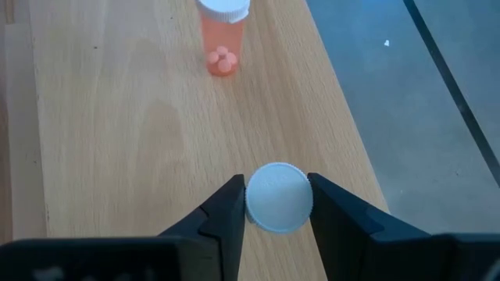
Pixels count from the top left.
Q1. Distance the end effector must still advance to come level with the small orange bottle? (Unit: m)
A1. 0.036

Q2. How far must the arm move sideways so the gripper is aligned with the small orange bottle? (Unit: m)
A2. 0.025 to the left

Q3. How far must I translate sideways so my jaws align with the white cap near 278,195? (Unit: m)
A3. 0.002 to the left

